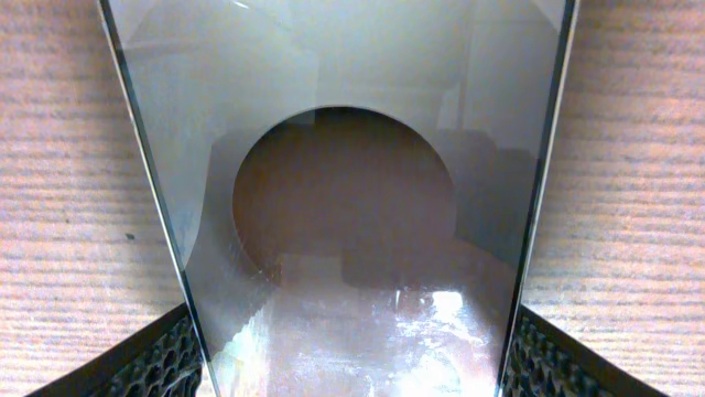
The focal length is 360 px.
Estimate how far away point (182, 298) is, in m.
0.093
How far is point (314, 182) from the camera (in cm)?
7.6
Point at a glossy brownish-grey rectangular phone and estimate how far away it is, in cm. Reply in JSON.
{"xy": [344, 119], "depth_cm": 7.1}
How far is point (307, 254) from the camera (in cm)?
8.3
